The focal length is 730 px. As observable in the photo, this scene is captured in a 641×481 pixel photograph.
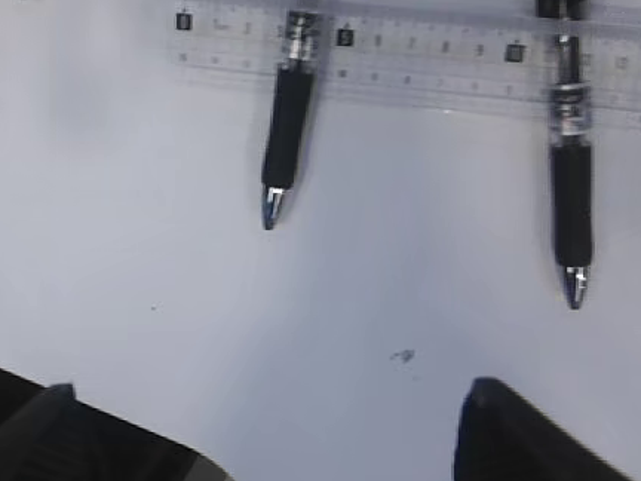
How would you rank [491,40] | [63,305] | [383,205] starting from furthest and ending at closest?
[63,305], [383,205], [491,40]

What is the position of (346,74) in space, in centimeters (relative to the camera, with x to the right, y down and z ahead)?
(0.8, -5.1, 22.8)

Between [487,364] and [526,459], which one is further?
[487,364]

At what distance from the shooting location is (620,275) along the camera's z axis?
0.813 ft

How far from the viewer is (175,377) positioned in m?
0.275

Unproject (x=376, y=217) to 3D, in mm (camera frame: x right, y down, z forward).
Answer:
(19, -8, 249)

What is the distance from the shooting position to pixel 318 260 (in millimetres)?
256

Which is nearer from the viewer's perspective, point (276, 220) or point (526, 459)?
point (526, 459)

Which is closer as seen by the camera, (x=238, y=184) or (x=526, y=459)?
(x=526, y=459)

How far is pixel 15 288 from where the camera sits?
0.270 meters

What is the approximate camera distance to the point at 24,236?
26.3 cm

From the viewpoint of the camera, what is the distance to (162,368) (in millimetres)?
274

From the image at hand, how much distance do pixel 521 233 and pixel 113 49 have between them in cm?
14.9

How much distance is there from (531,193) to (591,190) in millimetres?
18

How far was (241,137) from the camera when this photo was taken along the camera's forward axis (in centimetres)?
24.5

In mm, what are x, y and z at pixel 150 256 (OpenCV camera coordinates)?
(-62, 6, 261)

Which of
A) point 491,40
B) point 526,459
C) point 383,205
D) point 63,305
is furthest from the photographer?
point 63,305

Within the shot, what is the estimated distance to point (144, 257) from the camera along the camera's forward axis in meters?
0.261

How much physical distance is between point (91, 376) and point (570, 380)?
0.176m

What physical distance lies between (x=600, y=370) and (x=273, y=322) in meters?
0.114

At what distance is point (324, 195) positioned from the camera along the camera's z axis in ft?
0.816

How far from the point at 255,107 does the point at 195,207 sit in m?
0.041

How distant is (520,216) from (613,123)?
0.039m
